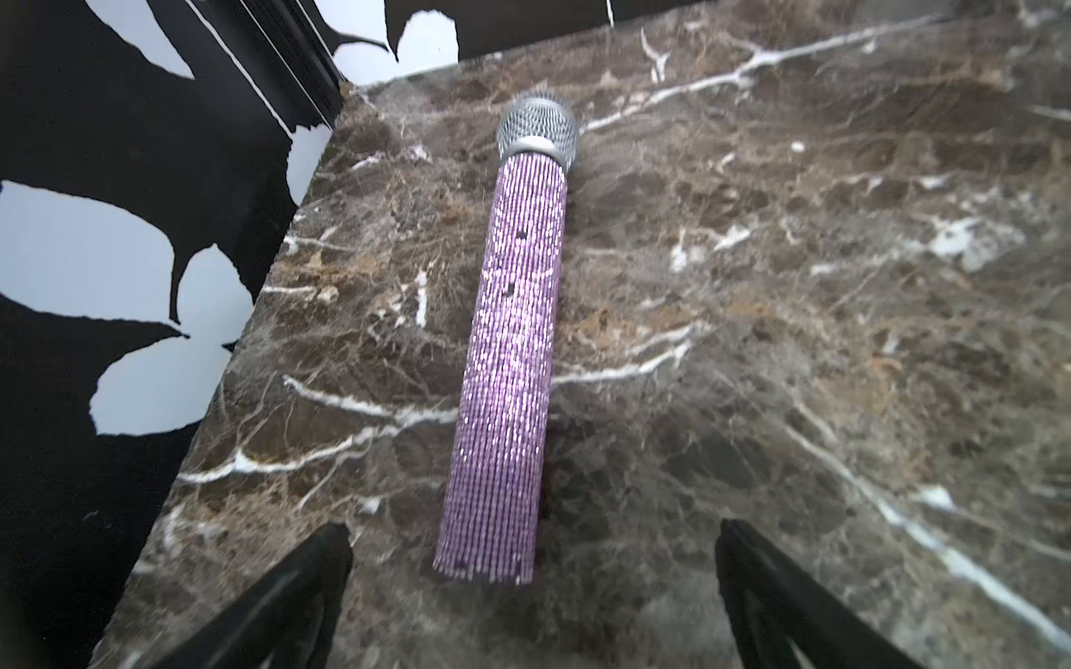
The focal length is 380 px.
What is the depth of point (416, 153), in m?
0.30
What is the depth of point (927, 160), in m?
0.19
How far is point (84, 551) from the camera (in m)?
0.21
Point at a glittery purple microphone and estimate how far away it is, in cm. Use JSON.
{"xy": [509, 360], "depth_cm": 15.1}
